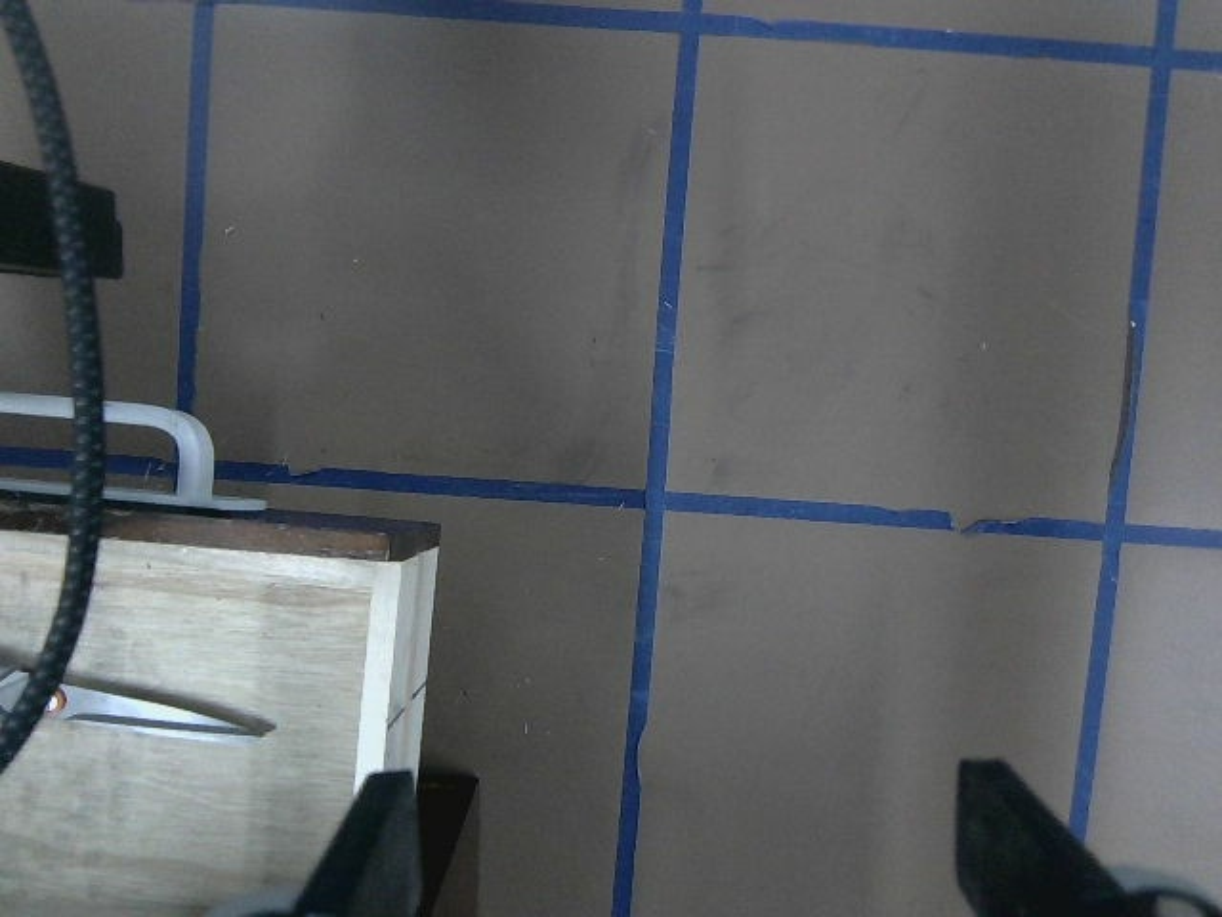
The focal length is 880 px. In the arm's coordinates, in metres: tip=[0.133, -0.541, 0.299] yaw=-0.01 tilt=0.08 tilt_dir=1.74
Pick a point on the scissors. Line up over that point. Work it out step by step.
Scissors: at (79, 705)
Where the gripper would land: (649, 559)
Gap right in the image ≈ -0.224 m
Gap up in the image ≈ -0.036 m
Image right, in the arm's axes = (cos(yaw), sin(yaw)) = (cos(-0.01), sin(-0.01)) = (1.000, -0.010)
Image up, in the arm's axes = (-sin(yaw), cos(yaw)) = (0.010, 1.000)
Move = gap right × image right + gap up × image up = -0.224 × (1.000, -0.010) + (-0.036) × (0.010, 1.000) = (-0.224, -0.034) m
Goal = tip + move = (0.133, -0.541) + (-0.224, -0.034) = (-0.091, -0.575) m
Length of the move = √((-0.224)² + (-0.034)²) = 0.227 m
Lined up before the move (within 0.02 m)? 0.227 ≥ 0.02, so no
